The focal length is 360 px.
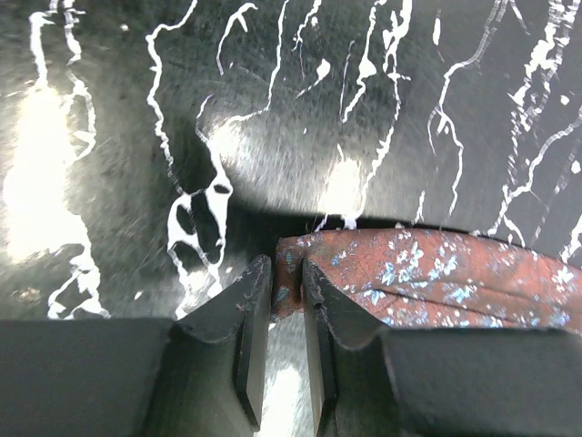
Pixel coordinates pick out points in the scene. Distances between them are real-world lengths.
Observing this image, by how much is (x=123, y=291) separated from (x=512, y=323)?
25.6 cm

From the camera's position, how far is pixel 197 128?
0.14 metres

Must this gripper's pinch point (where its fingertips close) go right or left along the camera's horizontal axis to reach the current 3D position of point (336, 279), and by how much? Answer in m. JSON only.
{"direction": "right", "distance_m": 0.024}

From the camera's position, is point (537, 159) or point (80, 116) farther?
point (537, 159)

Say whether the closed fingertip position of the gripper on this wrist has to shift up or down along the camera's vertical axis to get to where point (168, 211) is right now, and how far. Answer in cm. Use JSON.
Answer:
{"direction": "up", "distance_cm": 2.3}

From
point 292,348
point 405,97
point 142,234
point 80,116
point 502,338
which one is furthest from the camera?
point 292,348

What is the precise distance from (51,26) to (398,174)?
151 mm

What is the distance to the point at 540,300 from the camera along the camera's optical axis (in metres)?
0.25

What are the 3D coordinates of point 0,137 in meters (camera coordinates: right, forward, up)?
(-0.097, 0.117, 0.028)

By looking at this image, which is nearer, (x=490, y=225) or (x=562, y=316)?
(x=490, y=225)

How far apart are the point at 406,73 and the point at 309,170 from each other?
0.06m

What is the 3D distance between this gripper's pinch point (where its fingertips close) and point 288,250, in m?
0.01

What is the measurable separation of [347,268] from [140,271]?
0.10 metres

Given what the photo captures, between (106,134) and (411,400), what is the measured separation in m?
0.13

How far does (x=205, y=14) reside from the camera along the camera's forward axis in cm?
12.7

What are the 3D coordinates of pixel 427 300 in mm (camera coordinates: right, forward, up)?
(82, 213, -48)

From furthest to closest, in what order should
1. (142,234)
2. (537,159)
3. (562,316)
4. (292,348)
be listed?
(562,316), (537,159), (292,348), (142,234)

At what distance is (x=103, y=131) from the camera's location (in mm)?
127

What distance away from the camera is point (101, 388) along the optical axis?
3.0cm

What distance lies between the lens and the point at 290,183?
0.522 feet

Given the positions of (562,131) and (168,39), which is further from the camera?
(562,131)

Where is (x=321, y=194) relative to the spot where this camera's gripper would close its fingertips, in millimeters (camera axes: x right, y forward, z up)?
(16, 17, 32)

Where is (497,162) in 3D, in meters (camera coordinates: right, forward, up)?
(0.117, 0.200, 0.034)

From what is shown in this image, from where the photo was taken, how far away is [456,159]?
0.618ft

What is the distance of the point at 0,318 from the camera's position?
13.4 cm

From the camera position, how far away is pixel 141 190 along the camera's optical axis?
13.8cm

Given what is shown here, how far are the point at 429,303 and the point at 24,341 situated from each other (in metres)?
0.21
